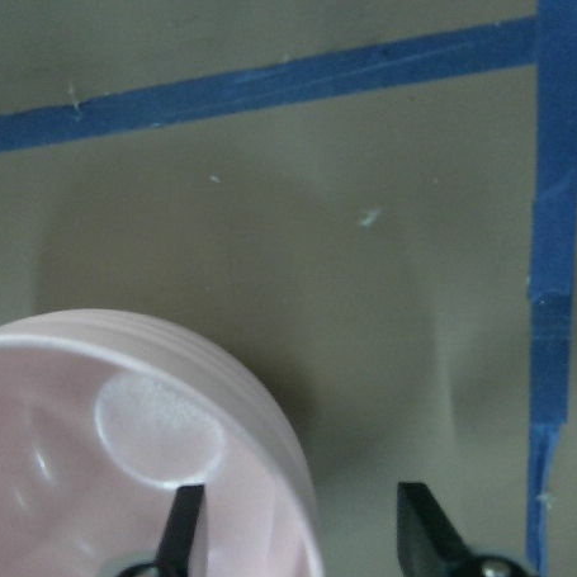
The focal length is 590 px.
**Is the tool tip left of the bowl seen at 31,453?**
No.

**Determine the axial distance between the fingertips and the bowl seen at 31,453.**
Estimated 1.6 inches.

